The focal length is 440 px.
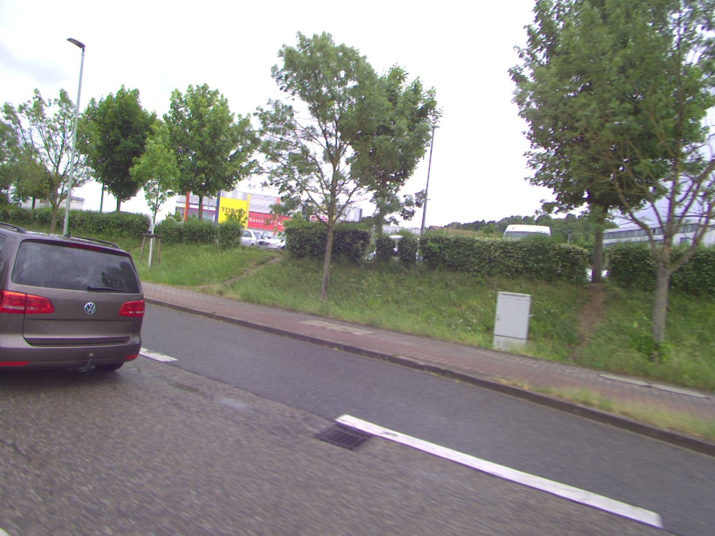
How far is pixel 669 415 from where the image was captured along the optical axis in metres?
5.78

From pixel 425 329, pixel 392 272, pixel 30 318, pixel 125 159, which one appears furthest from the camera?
pixel 125 159

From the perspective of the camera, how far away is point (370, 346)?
8.71m

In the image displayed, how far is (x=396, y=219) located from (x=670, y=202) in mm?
7607

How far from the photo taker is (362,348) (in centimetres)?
853

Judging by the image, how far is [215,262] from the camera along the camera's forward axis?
65.1ft

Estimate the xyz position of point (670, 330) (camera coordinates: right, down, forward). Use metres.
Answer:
(8.03, 1.55, 11.63)

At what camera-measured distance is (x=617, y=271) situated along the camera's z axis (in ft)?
43.8

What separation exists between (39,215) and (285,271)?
22666 mm

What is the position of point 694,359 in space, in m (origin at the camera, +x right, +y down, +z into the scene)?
(6.99, 1.84, 9.42)

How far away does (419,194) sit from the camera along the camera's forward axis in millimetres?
15207

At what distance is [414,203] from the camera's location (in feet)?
49.7

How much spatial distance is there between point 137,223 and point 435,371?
2190 centimetres

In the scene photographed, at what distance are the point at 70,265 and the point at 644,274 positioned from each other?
14.1 metres

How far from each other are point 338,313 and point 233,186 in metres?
14.6

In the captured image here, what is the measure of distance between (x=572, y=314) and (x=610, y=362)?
3.28 metres

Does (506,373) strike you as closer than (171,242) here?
Yes

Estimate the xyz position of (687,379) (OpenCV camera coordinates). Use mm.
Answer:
(6555, 2152, 9003)

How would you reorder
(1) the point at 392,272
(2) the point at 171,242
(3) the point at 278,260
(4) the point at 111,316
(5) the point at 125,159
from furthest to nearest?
(5) the point at 125,159, (2) the point at 171,242, (3) the point at 278,260, (1) the point at 392,272, (4) the point at 111,316

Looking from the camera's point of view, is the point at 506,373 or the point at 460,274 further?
the point at 460,274

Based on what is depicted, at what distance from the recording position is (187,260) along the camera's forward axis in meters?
20.5

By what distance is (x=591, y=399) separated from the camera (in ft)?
20.8

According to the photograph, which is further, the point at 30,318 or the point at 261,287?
the point at 261,287
